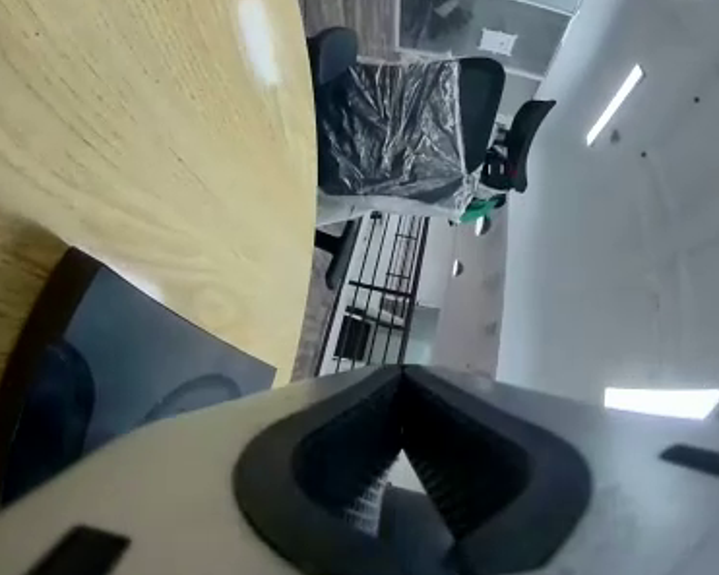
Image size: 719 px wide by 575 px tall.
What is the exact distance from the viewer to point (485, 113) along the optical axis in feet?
2.555

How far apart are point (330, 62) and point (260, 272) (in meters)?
0.424

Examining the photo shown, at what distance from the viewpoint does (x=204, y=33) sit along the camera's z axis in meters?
0.114

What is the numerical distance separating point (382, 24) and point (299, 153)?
13.332 ft

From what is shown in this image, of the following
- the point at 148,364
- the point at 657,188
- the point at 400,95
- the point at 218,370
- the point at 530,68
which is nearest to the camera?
the point at 148,364

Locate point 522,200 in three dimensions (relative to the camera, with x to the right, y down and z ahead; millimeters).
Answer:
(2718, -1379, 4253)

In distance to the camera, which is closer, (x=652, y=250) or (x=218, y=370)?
(x=218, y=370)

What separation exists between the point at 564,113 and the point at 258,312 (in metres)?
6.010

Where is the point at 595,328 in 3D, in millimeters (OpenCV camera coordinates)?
(3286, 740, 3440)

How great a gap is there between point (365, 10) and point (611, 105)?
10.492 feet

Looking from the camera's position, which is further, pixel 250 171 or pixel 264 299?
pixel 264 299

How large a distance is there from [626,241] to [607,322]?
1.181 m

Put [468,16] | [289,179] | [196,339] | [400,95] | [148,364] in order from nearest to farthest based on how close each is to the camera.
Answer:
[148,364] → [196,339] → [289,179] → [400,95] → [468,16]

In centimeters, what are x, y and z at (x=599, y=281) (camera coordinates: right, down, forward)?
(349.8, 7.9, 351.3)

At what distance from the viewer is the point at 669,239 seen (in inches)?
92.22

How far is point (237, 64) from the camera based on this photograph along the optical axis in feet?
0.488

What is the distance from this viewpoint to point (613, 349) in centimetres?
311.2

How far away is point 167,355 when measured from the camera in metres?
0.137

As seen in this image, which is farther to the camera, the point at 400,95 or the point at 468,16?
the point at 468,16

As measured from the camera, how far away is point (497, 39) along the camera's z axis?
309.1 cm

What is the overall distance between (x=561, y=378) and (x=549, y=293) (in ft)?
4.099

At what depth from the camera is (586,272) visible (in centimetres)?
371.6

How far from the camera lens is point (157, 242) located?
147mm
